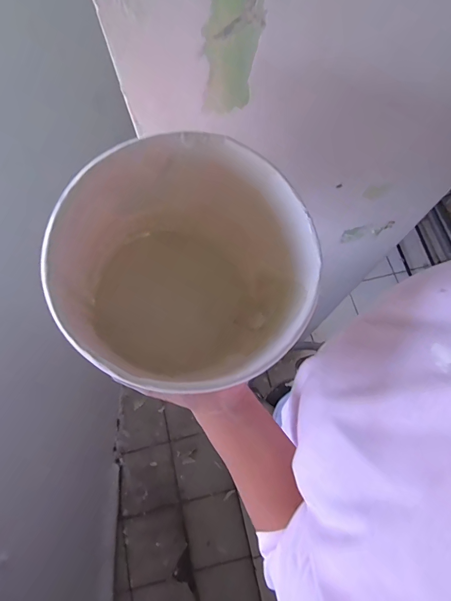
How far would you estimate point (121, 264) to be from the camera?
32.5 centimetres

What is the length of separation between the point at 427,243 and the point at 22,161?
7.230ft

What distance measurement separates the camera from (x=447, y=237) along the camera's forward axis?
2157 millimetres

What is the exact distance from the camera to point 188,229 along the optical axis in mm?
322

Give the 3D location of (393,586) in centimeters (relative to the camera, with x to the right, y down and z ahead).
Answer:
(8.7, 14.8, 18.0)

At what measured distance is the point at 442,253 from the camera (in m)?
2.150

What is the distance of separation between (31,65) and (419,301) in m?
1.003

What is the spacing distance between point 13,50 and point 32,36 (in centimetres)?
5.4

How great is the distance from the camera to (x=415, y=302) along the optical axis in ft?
0.844

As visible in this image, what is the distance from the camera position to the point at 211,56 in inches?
10.23

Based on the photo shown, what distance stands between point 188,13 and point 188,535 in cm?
209.8

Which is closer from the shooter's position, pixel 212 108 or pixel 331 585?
pixel 331 585

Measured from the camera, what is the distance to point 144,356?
29.6cm

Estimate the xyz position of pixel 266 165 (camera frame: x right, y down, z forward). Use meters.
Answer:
(0.028, -0.092, 0.237)

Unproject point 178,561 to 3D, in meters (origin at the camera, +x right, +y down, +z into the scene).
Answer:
(-0.230, 1.287, 1.713)

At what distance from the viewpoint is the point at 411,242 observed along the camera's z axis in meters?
2.197

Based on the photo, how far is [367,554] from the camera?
19.9 centimetres

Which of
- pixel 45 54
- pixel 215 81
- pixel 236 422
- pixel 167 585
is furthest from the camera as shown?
pixel 167 585

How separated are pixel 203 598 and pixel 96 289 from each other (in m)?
2.009

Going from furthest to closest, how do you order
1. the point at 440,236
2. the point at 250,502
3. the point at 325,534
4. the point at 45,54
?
the point at 440,236 > the point at 45,54 > the point at 250,502 > the point at 325,534

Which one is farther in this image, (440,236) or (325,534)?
(440,236)

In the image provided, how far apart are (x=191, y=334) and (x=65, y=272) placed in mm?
126

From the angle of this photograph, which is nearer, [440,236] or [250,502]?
[250,502]
